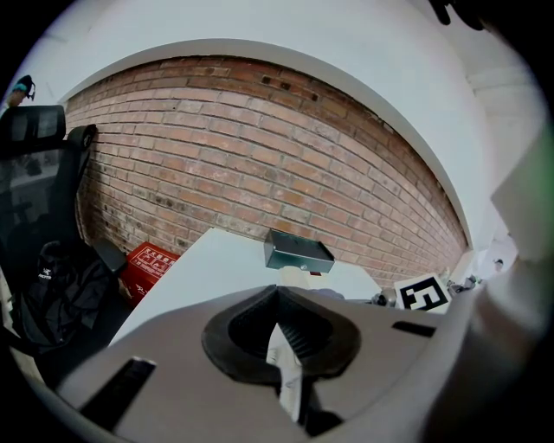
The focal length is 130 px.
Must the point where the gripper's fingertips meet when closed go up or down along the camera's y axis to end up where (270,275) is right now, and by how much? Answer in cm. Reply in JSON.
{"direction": "down", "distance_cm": 11.5}

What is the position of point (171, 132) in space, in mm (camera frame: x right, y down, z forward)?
(-427, -363, 388)

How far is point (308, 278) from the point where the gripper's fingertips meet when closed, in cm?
23.6

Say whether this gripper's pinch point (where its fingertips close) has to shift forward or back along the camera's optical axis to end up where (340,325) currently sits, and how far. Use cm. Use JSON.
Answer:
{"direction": "back", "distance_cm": 5.9}

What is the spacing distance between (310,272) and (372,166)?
52.0cm

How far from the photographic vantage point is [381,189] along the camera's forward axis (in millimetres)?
509

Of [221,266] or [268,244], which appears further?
[268,244]

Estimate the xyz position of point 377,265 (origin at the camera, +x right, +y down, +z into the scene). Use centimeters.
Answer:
(61.4, 26.7, 65.7)

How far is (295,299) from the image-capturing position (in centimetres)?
8.4

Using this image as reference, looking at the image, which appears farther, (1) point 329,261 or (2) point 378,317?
(1) point 329,261

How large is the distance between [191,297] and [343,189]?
610 mm

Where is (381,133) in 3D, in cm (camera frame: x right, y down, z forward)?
(46.5, -39.1, 42.4)

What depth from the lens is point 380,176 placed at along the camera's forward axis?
1.605 feet

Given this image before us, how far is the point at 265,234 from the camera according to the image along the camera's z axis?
0.549 m

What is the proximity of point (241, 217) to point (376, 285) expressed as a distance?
713 millimetres

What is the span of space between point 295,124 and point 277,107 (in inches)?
3.63

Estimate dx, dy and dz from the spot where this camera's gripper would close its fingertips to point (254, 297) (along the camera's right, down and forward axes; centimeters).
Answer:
(-2.4, 0.0, -2.6)

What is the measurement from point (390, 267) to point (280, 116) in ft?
3.463

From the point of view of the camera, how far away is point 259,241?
0.552 metres

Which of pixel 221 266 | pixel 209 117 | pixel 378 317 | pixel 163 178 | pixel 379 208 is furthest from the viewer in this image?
pixel 379 208

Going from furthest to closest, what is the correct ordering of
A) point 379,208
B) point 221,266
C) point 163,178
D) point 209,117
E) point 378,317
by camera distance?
1. point 379,208
2. point 163,178
3. point 209,117
4. point 221,266
5. point 378,317

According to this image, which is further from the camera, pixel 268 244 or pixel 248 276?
pixel 268 244

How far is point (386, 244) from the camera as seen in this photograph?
61.2 centimetres

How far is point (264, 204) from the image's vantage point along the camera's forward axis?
50.7cm

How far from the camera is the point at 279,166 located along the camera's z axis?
46.4cm

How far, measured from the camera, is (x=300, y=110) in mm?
396

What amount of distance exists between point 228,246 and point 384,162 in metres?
0.759
